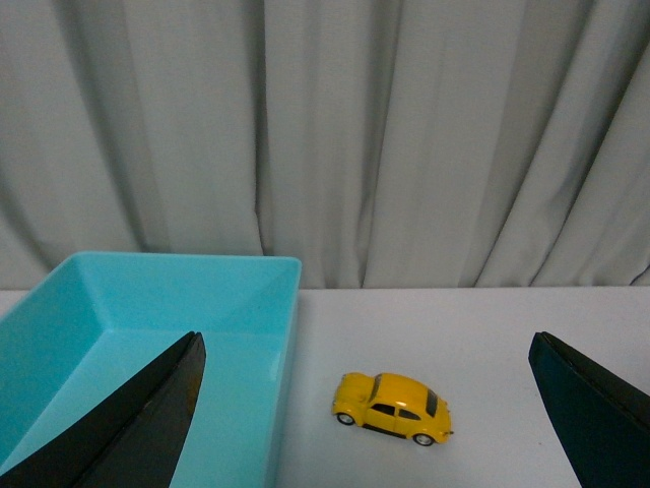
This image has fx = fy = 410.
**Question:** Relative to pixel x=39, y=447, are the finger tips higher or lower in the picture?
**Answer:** higher

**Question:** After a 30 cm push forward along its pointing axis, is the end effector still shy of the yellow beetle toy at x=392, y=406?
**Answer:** no

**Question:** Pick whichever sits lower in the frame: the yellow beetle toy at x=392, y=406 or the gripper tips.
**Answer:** the yellow beetle toy at x=392, y=406

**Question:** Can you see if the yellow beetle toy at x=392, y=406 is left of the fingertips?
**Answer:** no

